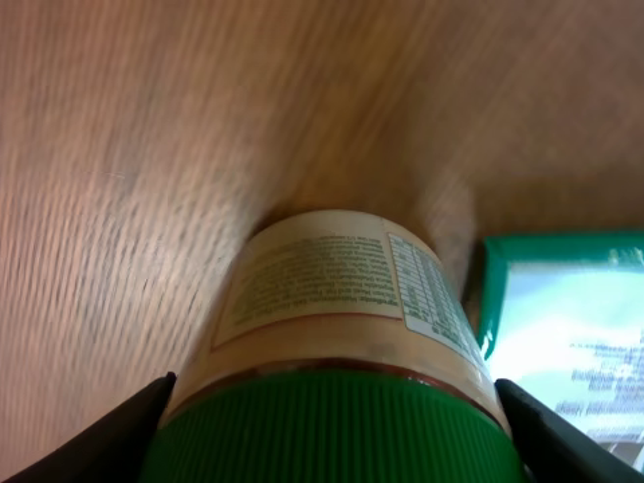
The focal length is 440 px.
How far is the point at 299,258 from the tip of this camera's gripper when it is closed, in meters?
0.032

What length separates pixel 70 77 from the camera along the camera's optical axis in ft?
0.351

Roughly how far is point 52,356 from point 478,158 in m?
0.151

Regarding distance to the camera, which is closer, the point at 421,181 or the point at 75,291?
the point at 421,181

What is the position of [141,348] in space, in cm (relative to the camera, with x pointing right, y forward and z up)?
(-6.0, 14.7, -3.6)

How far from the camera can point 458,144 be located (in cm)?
10.8

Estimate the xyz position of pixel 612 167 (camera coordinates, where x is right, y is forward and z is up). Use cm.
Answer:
(7.4, 10.8, 1.9)

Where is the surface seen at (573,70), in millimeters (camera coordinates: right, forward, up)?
(58, 98, 40)

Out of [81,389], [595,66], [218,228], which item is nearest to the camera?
[595,66]

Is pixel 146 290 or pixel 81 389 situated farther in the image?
pixel 81 389

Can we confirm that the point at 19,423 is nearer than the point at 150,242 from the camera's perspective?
No

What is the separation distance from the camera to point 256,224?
122mm

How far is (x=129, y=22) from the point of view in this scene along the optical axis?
0.329 ft

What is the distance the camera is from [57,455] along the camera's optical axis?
63 millimetres

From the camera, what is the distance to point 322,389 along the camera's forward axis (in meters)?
0.062

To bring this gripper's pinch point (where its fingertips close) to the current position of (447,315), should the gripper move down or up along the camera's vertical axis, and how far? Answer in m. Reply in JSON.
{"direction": "up", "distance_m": 0.019}

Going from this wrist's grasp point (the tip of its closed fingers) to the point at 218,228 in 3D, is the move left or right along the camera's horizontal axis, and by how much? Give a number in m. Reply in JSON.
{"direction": "left", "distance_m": 0.032}

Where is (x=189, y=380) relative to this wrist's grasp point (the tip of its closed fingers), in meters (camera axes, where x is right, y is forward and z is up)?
(-0.025, -0.019, 0.011)

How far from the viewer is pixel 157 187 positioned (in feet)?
0.390

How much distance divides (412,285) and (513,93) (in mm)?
52

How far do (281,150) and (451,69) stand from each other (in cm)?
4.6

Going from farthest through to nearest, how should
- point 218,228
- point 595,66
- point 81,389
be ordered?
point 81,389 > point 218,228 > point 595,66

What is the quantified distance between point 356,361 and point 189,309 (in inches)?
3.37

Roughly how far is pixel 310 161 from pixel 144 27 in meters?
0.049

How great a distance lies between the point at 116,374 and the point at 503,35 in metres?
0.157

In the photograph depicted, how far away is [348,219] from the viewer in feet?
0.367

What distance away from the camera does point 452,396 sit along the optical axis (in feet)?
0.217
